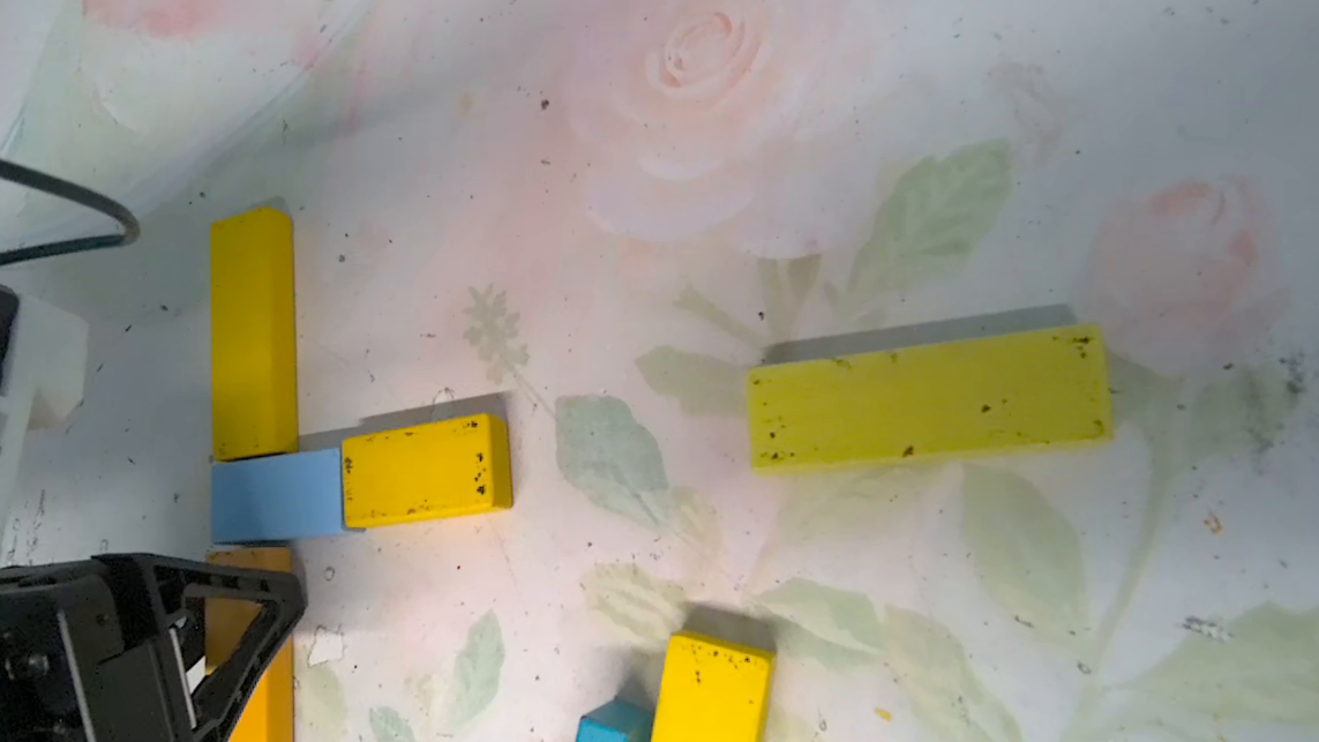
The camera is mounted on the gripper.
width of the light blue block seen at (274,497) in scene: 3 cm.
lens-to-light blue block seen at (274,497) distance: 28 cm.
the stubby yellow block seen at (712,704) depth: 22 cm.
